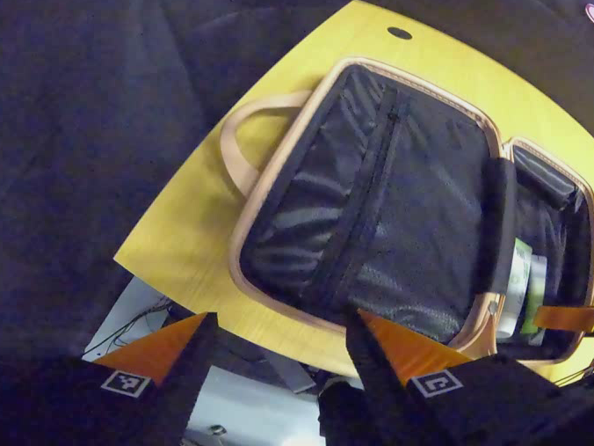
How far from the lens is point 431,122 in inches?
11.03

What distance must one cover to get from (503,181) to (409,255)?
0.157 m

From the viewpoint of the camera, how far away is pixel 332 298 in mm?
207

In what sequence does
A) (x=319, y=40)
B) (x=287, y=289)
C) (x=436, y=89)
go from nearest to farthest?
(x=287, y=289), (x=436, y=89), (x=319, y=40)

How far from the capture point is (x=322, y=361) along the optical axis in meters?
0.239

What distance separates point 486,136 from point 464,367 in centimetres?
33.6

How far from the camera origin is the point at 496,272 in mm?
213

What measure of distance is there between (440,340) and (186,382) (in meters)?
0.206

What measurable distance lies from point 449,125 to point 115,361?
14.83 inches

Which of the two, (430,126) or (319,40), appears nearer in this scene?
(430,126)

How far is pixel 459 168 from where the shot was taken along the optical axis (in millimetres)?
266

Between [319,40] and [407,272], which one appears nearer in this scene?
[407,272]

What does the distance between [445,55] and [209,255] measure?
0.605 metres

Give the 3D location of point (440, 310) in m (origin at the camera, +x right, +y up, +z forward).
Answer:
(0.124, -0.089, 0.212)

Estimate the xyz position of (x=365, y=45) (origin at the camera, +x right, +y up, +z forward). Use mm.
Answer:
(133, 365, 411)

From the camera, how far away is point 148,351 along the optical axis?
9.3 centimetres

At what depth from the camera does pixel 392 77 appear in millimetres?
295

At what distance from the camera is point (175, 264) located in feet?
0.842

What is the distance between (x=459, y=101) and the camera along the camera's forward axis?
288 mm

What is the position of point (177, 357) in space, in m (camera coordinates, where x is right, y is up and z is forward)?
(-0.045, -0.062, 0.092)

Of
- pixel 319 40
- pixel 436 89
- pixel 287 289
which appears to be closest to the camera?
pixel 287 289

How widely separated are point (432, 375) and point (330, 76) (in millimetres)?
316
